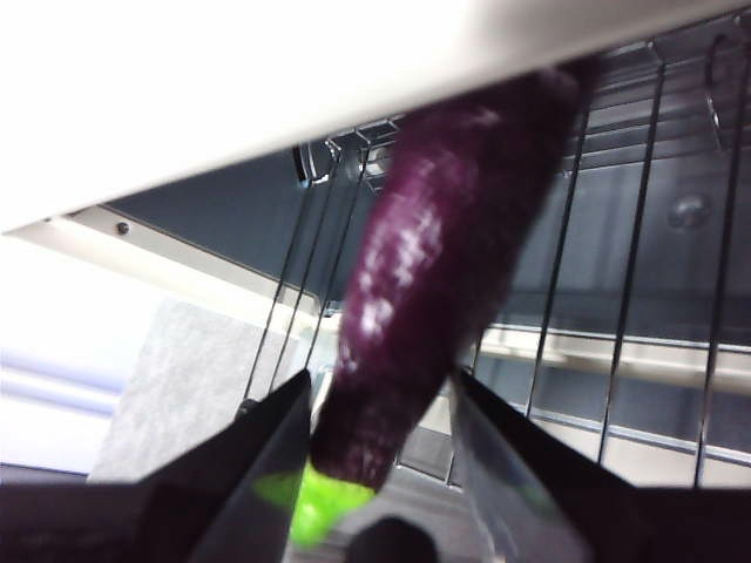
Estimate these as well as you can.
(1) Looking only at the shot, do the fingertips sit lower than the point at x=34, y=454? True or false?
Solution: False.
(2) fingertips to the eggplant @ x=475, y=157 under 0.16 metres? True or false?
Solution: True.
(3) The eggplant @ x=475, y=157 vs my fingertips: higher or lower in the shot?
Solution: Higher.
